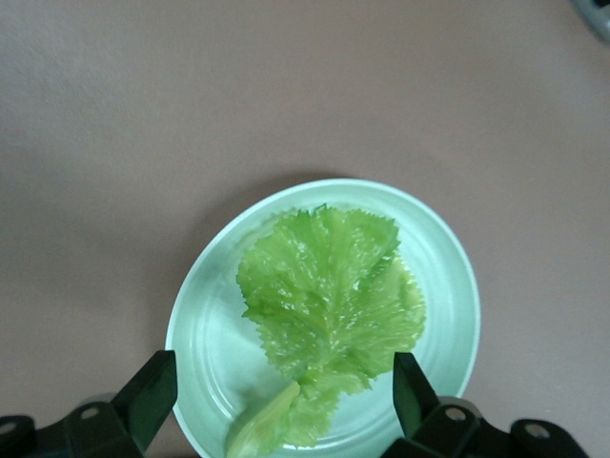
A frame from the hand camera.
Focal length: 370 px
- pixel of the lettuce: (329, 291)
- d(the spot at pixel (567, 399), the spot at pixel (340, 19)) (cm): 34.9
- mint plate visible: Y
